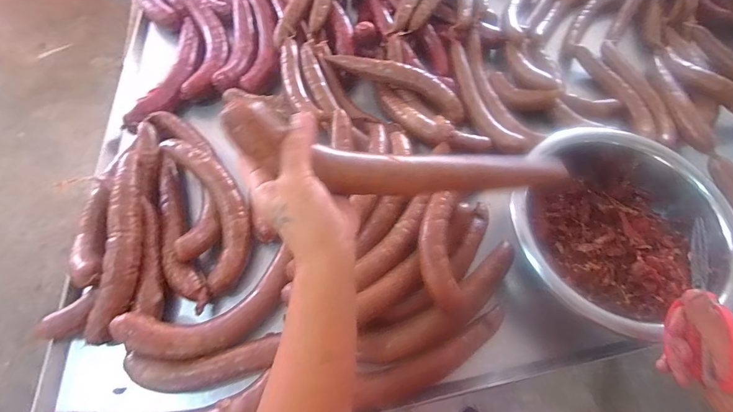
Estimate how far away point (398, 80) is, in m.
0.639
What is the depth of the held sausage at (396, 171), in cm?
33.4
